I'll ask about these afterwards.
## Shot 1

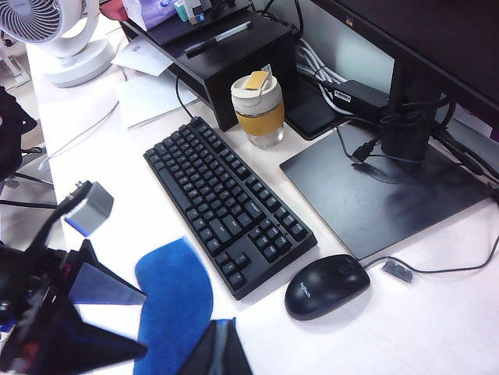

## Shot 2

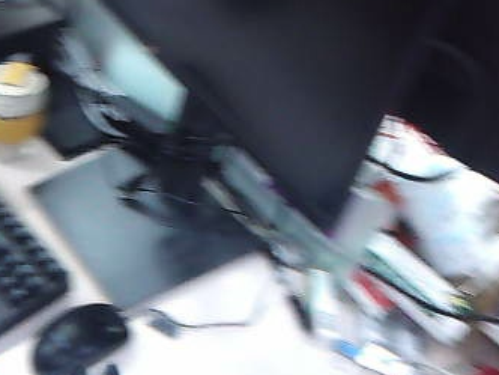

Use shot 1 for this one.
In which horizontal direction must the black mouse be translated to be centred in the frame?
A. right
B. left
B. left
